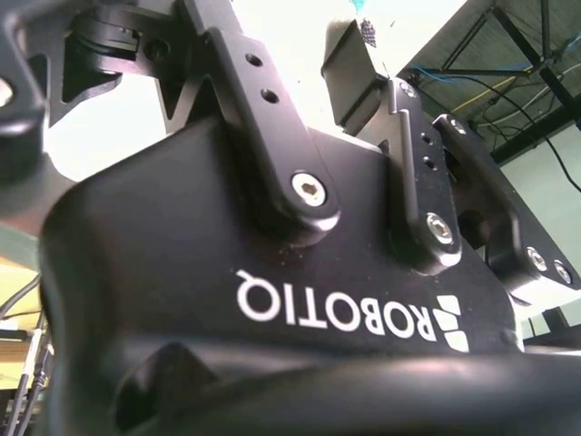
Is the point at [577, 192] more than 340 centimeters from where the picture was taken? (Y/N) N.
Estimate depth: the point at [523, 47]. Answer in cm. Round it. ~113 centimeters.
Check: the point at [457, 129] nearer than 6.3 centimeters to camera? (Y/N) N.
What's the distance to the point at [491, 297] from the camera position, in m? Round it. ~0.10 meters.
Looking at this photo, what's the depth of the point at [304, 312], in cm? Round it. ~7 centimeters.
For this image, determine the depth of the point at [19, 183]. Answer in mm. ~76 millimeters.
